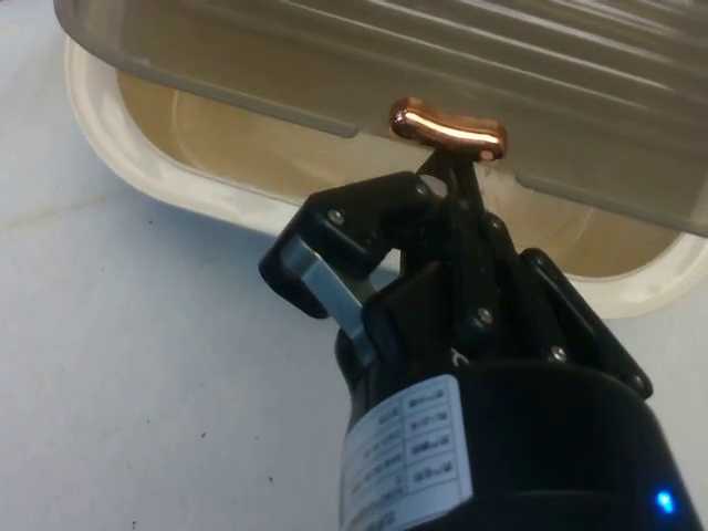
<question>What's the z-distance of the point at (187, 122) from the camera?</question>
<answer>About 0.452 m from the camera.</answer>
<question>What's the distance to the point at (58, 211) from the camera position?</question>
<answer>Close to 0.459 m.</answer>
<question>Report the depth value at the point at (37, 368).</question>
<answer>The camera is 0.466 m from the point at (37, 368).</answer>
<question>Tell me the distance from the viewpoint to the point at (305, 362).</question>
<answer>Estimated at 0.477 m.</answer>
